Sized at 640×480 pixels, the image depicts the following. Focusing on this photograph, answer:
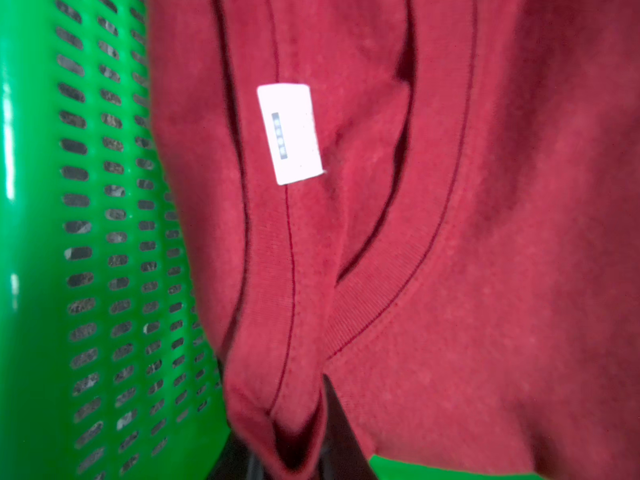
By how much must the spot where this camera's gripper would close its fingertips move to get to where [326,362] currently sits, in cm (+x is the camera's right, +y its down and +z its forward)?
(1.1, -0.5, 0.9)

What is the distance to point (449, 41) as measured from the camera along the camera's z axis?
0.094 metres

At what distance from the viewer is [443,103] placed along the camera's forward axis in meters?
0.096

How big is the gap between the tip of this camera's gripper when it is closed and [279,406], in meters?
0.025

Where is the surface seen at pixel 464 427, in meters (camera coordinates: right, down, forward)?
(0.056, 0.070, 0.114)

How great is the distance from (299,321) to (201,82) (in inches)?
2.69

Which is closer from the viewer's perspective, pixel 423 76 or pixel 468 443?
pixel 423 76

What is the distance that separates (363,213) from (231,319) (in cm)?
5.4

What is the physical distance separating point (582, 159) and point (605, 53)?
3.1 cm

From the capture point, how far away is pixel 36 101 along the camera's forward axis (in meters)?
0.062

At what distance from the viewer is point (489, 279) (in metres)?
0.105

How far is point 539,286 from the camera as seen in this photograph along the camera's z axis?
0.348ft

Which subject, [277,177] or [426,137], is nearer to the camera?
[277,177]

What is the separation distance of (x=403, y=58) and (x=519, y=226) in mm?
68

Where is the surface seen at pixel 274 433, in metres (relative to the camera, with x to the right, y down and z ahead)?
(-0.012, 0.047, 0.070)

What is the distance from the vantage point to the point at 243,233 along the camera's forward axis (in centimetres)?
7.4

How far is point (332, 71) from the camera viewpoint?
0.084 meters

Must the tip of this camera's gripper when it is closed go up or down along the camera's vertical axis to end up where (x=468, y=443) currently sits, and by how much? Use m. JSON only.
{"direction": "down", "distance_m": 0.028}

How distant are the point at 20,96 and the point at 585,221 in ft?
0.569

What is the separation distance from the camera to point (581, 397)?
0.350 ft

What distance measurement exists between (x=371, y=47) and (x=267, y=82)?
0.040 m

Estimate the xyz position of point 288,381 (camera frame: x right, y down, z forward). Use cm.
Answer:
(-0.9, 3.6, 7.3)

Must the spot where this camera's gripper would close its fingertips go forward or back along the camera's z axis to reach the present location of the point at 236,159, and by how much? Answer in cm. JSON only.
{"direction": "back", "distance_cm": 2.3}

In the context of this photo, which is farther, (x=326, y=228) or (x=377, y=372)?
(x=377, y=372)

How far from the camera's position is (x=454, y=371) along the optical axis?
109 millimetres
